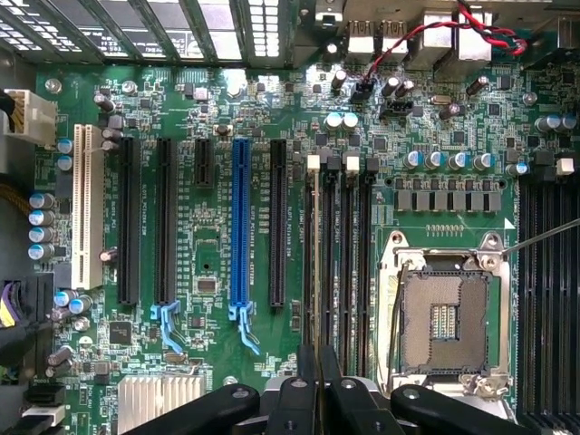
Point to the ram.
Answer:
(316, 272)

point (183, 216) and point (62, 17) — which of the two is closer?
point (62, 17)

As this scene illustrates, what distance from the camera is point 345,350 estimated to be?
0.662 ft

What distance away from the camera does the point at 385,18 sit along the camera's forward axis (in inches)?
7.32

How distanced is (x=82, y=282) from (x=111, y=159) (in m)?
0.069

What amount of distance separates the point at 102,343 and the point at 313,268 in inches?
4.96

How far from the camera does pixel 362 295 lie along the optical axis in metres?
0.201

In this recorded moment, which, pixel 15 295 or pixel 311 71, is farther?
pixel 311 71

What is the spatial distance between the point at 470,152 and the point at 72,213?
0.224 meters

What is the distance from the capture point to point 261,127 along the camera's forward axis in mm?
204

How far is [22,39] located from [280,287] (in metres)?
0.181

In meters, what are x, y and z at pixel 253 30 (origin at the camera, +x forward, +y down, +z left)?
(0.165, -0.089, 0.017)

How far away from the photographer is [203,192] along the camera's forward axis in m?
0.202

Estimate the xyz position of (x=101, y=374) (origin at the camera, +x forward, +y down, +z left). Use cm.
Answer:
(19.8, 8.6, 10.5)

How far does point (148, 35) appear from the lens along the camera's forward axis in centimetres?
17.4

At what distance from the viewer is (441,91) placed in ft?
0.679

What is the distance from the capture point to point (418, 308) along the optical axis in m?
0.204
